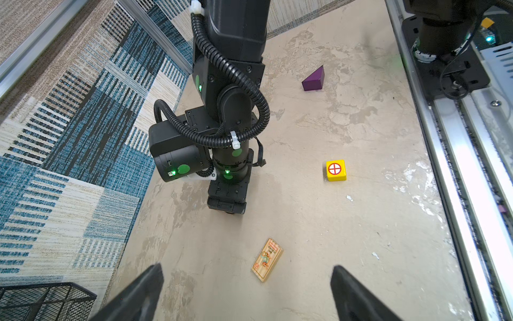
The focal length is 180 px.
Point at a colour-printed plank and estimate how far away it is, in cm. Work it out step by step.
Pixel: (266, 259)
Opposite edges: (257, 275), (276, 243)
Size in the image = sqrt((276 - 257)^2 + (275 - 243)^2) = 37 px
Real size: about 6.1 cm
Depth = focal length * real size / size in the image = 180 * 6.1 / 37 = 29.7 cm
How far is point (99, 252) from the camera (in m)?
0.516
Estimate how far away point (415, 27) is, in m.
0.358
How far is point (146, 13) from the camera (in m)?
0.664
